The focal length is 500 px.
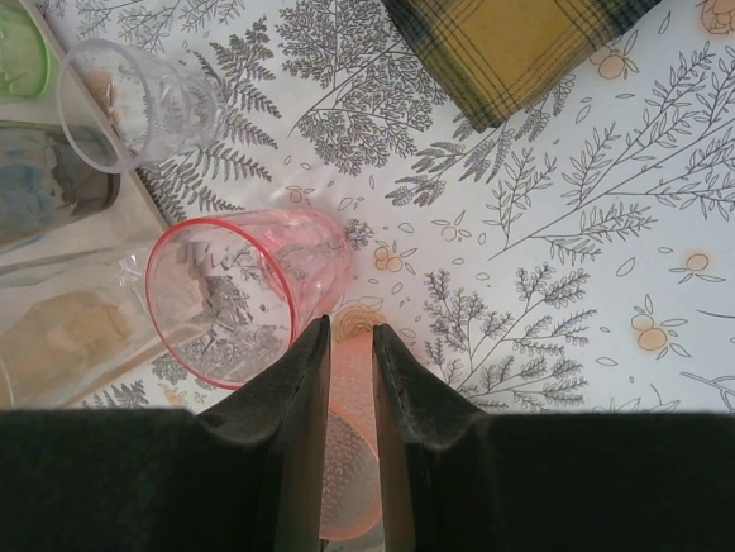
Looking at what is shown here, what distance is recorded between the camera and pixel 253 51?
279 millimetres

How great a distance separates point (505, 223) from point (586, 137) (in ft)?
0.180

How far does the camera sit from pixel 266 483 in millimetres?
53

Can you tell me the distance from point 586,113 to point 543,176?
0.111 ft

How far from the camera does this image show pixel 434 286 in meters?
0.281

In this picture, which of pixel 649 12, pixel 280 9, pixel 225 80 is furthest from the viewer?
pixel 225 80

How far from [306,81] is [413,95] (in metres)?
0.062

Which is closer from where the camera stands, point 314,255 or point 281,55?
point 314,255

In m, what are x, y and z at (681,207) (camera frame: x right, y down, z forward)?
(0.143, -0.031, 0.227)

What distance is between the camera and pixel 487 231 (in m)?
0.261

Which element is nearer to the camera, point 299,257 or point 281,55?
point 299,257

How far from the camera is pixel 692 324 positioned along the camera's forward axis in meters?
0.239

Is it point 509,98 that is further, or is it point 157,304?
point 157,304

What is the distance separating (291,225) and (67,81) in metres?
0.213

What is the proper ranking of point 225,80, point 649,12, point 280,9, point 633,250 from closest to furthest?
point 649,12 → point 633,250 → point 280,9 → point 225,80

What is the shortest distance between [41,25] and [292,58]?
7.18 inches

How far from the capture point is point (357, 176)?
0.279 meters

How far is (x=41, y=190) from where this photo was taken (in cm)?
28.6

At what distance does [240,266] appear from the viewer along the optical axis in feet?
1.070

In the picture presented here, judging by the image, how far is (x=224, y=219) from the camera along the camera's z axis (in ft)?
0.700

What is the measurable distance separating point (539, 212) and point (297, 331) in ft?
0.438

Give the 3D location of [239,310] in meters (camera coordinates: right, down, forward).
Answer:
(-0.087, 0.024, 0.338)

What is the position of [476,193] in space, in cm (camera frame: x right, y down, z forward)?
(5.6, -4.3, 25.8)
